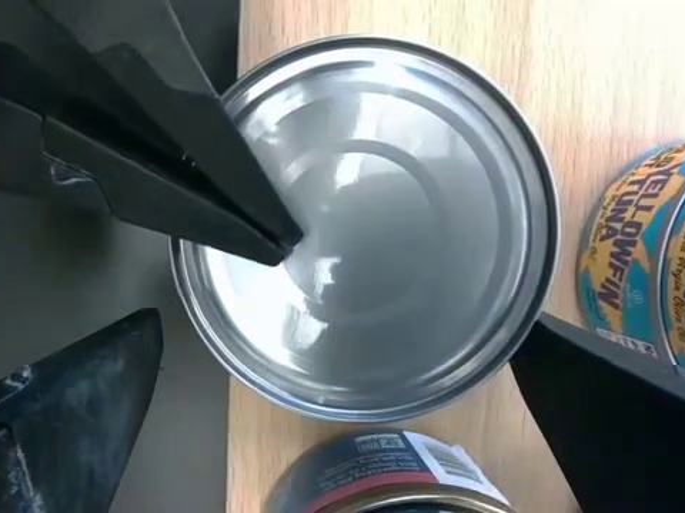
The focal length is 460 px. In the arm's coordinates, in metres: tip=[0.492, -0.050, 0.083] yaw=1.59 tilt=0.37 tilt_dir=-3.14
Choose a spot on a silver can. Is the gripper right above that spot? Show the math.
Silver can: pixel (367, 227)
Spot straight below the gripper: (344, 334)
Offset right in the picture ≈ 0.005 m
Offset up in the picture ≈ 0.026 m
Picture right, in the arm's axes = (cos(yaw), sin(yaw)) = (cos(1.59), sin(1.59)) = (-0.019, 1.000)
Picture up, in the arm's axes = (-sin(yaw), cos(yaw)) = (-1.000, -0.019)
Move = offset right × picture right + offset up × picture up = 0.005 × (-0.019, 1.000) + 0.026 × (-1.000, -0.019) = (-0.026, 0.005) m
Goal = tip + move = (0.492, -0.050) + (-0.026, 0.005) = (0.466, -0.045) m
Length of the move = √((-0.026)² + 0.005²) = 0.026 m
Lined up (within 0.02 m)? 0.026 ≥ 0.02, so no
